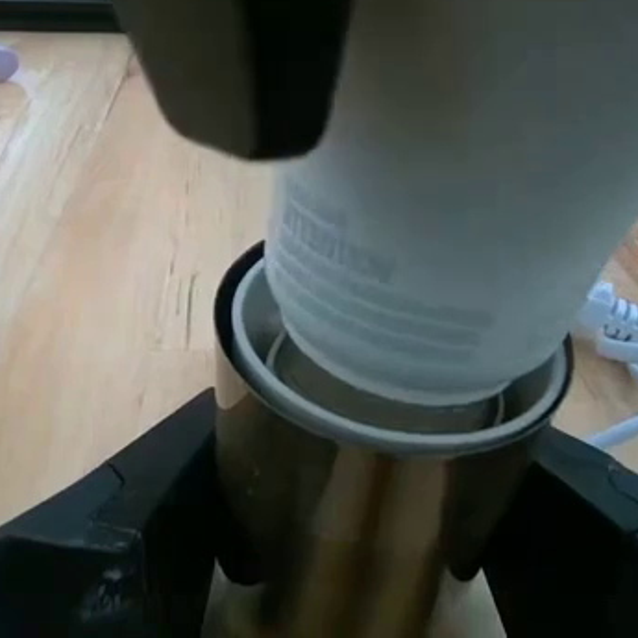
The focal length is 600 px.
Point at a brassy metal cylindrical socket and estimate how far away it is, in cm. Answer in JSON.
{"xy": [370, 481], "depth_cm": 6.7}
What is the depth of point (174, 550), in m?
0.068
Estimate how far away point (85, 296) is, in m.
0.197
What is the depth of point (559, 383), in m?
0.071
